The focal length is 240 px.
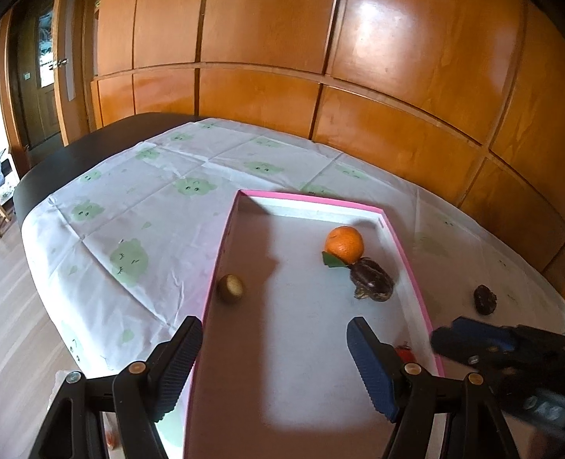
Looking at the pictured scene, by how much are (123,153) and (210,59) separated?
365 mm

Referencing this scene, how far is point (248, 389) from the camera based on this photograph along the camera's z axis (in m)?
0.139

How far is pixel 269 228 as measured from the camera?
0.272 metres

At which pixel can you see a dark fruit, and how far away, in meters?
(371, 284), 0.193 meters

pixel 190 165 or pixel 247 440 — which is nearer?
pixel 247 440

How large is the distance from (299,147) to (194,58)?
449 mm

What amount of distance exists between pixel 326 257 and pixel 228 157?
27.1cm

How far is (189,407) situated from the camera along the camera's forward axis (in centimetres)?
10.4

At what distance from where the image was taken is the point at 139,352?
0.144 m

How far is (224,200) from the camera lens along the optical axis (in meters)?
0.309

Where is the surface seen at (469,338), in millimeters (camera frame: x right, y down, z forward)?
(113, 60, 98)

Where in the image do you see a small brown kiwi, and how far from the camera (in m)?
[231, 289], 0.180 m

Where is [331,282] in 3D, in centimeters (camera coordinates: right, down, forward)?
(4.8, 5.1, 22.5)

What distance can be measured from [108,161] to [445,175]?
0.710m

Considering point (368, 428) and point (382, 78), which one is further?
point (382, 78)

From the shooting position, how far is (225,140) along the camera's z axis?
0.470 m

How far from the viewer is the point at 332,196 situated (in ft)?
1.137

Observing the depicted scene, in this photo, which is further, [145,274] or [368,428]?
[145,274]

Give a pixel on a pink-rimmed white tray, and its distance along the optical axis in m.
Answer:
(218,264), 0.194 m

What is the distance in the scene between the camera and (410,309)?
19.9 cm
